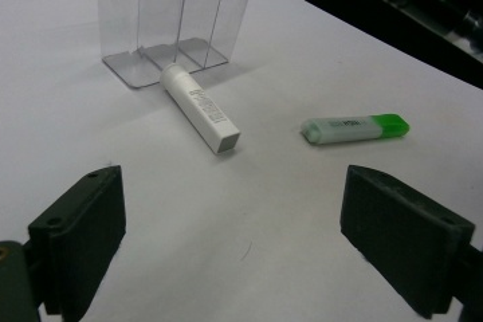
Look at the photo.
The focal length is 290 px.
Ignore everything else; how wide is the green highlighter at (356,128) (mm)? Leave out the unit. 23
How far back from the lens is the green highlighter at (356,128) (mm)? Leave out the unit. 266
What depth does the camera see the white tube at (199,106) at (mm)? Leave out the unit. 227
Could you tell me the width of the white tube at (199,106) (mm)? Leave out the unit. 22
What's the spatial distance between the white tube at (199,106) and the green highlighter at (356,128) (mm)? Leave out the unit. 148
